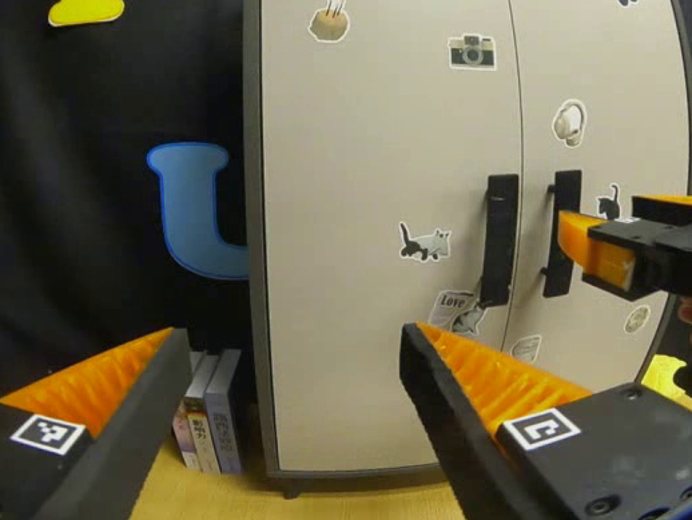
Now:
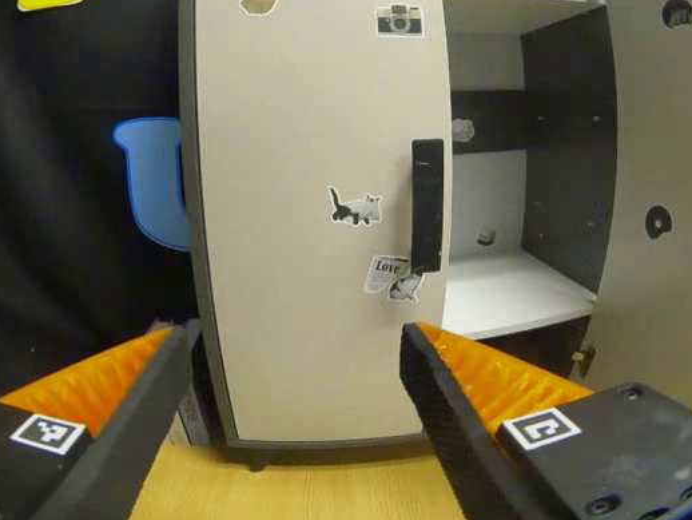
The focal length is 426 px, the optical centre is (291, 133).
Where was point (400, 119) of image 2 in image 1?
[473, 153]
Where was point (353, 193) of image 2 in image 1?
[423, 228]
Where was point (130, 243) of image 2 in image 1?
[159, 272]
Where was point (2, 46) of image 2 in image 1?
[30, 61]
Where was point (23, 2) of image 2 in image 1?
[54, 16]
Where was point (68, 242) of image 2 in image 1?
[95, 266]
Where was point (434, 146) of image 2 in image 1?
[510, 181]
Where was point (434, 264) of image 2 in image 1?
[502, 298]
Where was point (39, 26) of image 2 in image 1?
[70, 42]
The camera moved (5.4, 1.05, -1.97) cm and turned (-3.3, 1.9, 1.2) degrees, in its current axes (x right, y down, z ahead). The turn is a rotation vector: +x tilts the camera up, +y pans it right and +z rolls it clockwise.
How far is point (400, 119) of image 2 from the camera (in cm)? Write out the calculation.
In image 1: (473, 153)
Lens distortion: too large to triangulate
Depth ~ 41.2 cm
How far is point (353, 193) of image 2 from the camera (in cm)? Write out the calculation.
In image 1: (423, 228)
Lens distortion: too large to triangulate
Depth ~ 41.9 cm
